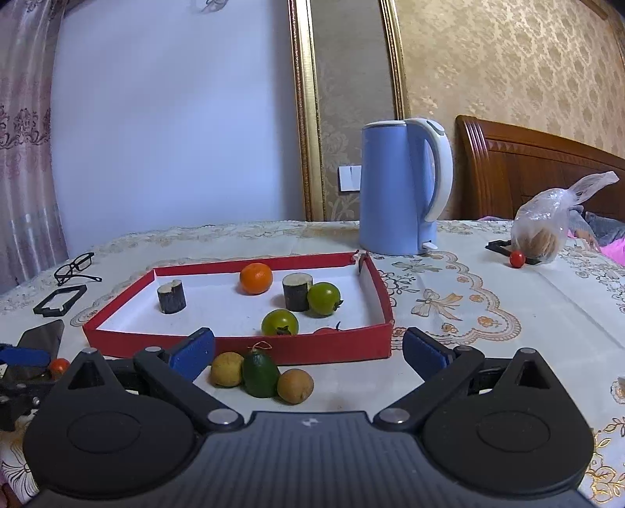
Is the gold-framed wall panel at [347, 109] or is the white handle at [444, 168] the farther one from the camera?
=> The gold-framed wall panel.
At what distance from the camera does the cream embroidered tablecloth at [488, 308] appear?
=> Roughly 28.8cm.
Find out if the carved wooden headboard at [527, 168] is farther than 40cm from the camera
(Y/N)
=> Y.
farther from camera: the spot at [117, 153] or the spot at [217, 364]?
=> The spot at [117, 153].
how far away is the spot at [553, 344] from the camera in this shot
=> Roughly 20.3cm.
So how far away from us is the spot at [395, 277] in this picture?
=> Roughly 39.7cm.
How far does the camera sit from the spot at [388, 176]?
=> Roughly 46.0cm.
